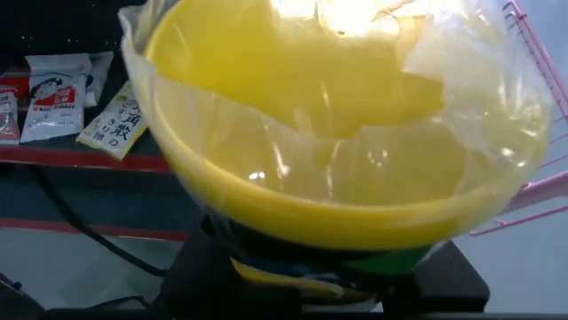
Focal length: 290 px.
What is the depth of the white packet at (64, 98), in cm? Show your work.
Real size: about 12.0 cm
Opposite edges: (30, 96), (83, 100)
Apparent size = sqrt((83 - 30)^2 + (100 - 96)^2) = 53 px
Distance = focal length * real size / apparent size = 290 * 12.0 / 53 = 65.7 cm
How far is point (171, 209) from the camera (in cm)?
100.4
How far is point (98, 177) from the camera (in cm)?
105.4
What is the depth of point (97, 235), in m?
1.001
